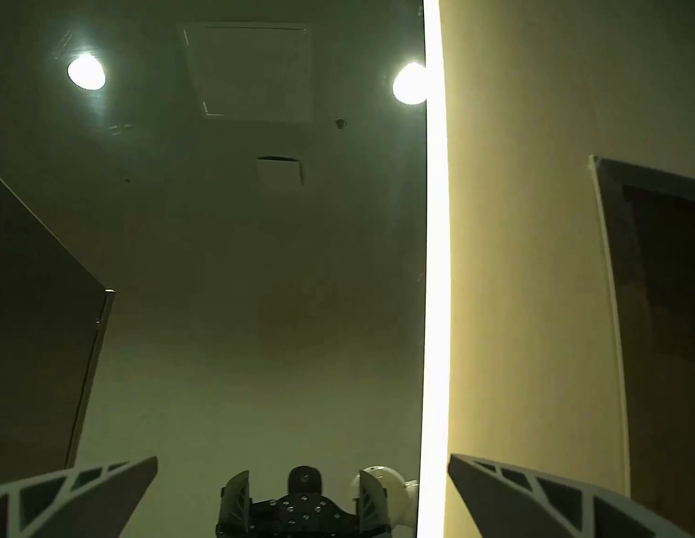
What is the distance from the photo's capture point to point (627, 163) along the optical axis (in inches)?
15.30

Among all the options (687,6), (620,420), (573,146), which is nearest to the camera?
(620,420)

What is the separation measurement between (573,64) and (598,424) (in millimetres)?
348

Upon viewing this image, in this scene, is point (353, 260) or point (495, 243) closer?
point (495, 243)

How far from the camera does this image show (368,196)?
166.0 cm

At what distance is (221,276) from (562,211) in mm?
1330

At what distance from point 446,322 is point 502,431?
3.25 inches

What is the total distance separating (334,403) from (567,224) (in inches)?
45.31

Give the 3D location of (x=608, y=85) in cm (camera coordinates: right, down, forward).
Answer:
(25.8, -18.4, 44.6)

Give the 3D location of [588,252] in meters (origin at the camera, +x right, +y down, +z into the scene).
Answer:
(0.189, -0.015, 0.360)

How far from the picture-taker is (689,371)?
0.419m

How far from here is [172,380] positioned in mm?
1385

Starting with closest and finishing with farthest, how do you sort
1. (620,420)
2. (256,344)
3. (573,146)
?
(620,420) → (573,146) → (256,344)

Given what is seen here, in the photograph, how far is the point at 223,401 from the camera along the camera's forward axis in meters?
1.371

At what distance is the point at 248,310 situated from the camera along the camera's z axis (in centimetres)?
151.3

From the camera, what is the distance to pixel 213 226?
1.643 meters

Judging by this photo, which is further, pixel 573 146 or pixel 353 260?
pixel 353 260

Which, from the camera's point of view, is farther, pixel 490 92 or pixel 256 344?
pixel 256 344

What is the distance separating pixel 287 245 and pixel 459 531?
1.416m

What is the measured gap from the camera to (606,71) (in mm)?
455

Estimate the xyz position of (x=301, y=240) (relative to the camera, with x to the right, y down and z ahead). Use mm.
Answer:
(-156, -108, 1640)

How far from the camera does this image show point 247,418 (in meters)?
1.356

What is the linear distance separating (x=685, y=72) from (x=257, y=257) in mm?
1327
